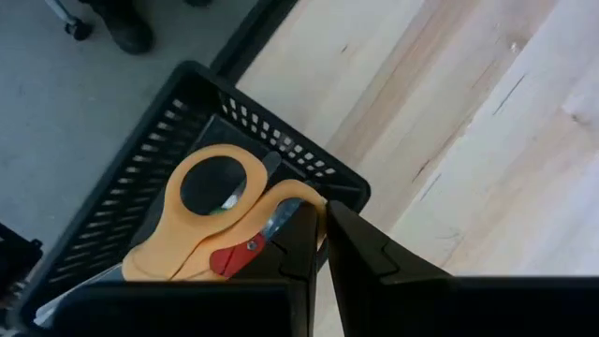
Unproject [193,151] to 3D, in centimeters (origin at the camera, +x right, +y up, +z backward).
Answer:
(-6.6, 1.0, -19.3)

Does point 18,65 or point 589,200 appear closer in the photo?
point 589,200

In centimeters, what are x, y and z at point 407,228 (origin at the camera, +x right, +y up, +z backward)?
(7.6, -4.3, -21.0)

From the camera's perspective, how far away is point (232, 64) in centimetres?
20.0

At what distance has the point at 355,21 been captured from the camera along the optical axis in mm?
203

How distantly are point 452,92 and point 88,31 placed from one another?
104.2cm

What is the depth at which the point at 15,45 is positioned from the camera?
867 mm

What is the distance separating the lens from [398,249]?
72mm

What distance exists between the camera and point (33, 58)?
2.873 feet

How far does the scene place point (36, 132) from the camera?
88.3 centimetres

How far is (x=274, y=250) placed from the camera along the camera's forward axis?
2.81 inches

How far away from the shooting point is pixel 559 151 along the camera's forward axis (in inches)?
8.37

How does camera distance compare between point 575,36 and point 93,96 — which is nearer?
point 575,36

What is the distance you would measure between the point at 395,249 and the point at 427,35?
0.18 metres

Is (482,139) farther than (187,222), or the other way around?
(482,139)

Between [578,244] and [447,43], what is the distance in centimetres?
17.2

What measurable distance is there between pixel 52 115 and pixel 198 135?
0.96m

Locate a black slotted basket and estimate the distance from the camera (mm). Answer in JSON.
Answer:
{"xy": [141, 188], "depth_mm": 171}
